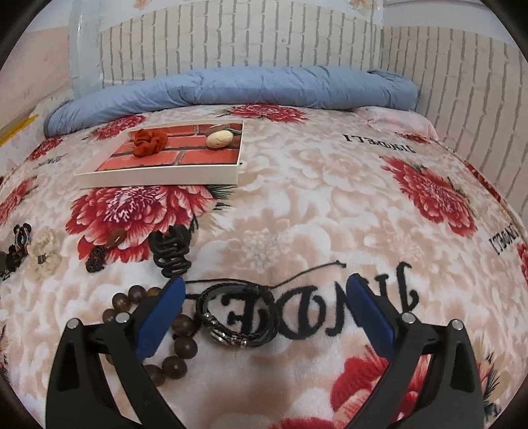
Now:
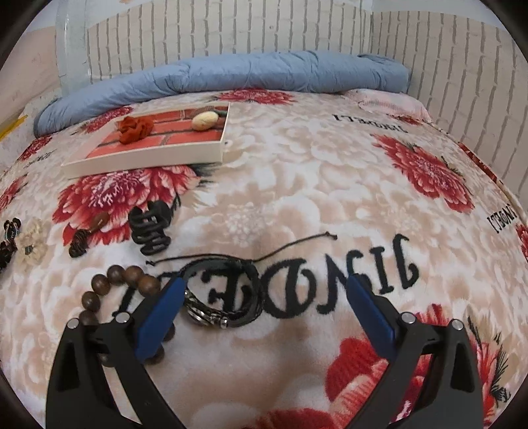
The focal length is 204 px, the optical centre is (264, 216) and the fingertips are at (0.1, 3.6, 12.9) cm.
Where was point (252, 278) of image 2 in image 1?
[269, 303]
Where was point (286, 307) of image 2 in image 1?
[299, 329]
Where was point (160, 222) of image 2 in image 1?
[182, 248]
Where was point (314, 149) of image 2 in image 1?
[326, 174]
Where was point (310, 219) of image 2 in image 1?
[321, 248]
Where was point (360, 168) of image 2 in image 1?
[369, 194]
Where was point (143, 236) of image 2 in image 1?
[165, 259]
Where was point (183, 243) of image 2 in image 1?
[202, 266]
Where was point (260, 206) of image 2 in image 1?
[275, 233]
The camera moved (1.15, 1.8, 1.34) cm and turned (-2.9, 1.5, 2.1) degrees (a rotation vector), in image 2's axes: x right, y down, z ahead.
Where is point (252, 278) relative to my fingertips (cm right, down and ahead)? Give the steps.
Match in image 1: (269, 303)
Lens distortion: small
Corrected for the turn = (269, 303) rotated by (2.9, -1.5, -2.1) degrees = (267, 291)
Shift in x = 267 - 252 = 15 px
Pixels from centre = 267 - 264 = 3 px
Depth = (focal length × move right - pixels from centre × move ahead) / shift = (204 × 1.15 - 3 × 1.34) / 15 = (234.6 - 4.02) / 15 = 230.58 / 15 = 15.4 cm
Right of the camera ≈ -0.9 cm
Down from the camera ≈ 4.9 cm
Offset = (right, down, depth) - fingertips = (-0.9, 4.9, 15.4) - (0.1, 3.6, 12.9) = (-1.0, 1.3, 2.5) cm
Between the fingers? no
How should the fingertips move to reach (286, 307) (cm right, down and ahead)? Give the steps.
Match in image 1: (299, 329)
Lens distortion: too large to triangulate
Depth ≈ 14.1 cm
Right of the camera ≈ 1.7 cm
Down from the camera ≈ 6.8 cm
Offset = (right, down, depth) - fingertips = (1.7, 6.8, 14.1) - (0.1, 3.6, 12.9) = (1.6, 3.2, 1.2) cm
Between the fingers? no
